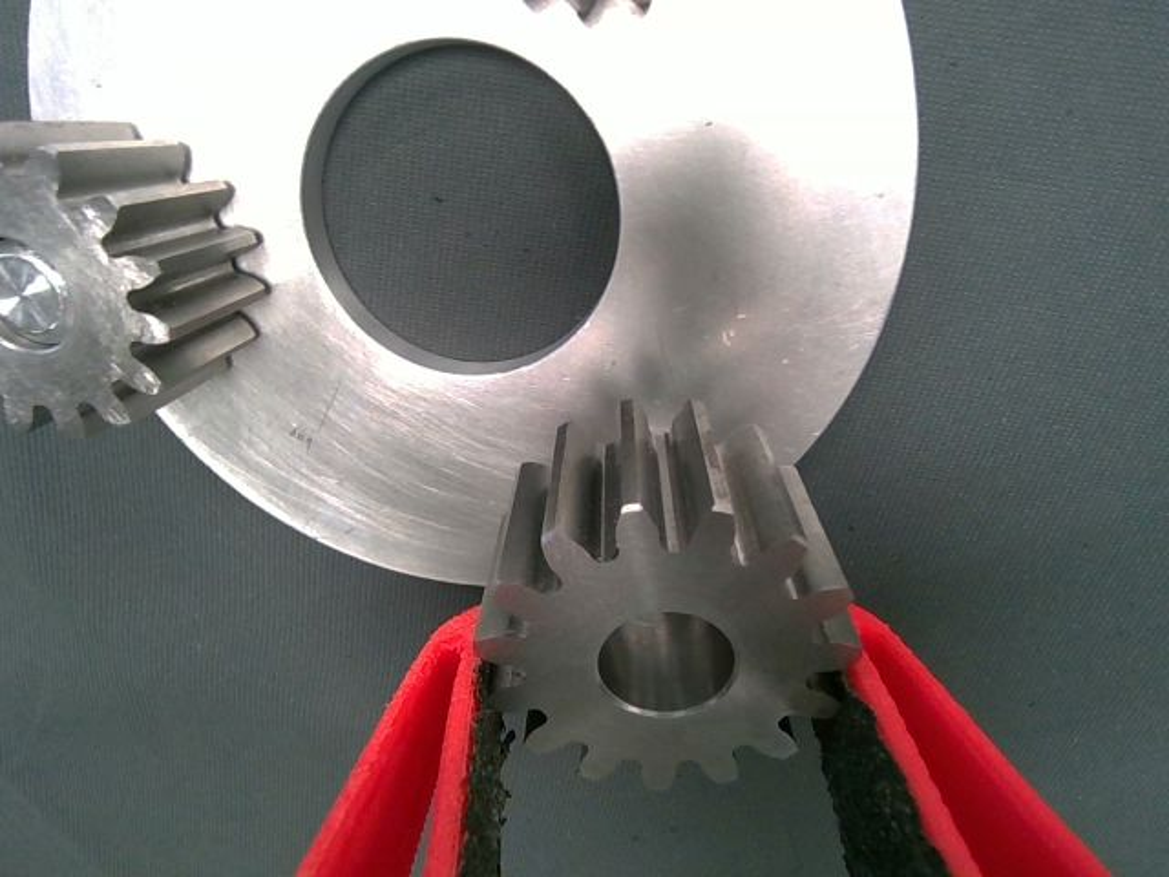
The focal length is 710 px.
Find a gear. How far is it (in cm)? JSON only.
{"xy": [667, 598], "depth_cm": 7.4}
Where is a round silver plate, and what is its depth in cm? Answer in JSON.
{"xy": [757, 119], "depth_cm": 10.0}
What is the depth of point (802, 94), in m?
0.098
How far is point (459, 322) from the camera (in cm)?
12.3
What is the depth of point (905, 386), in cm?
12.2
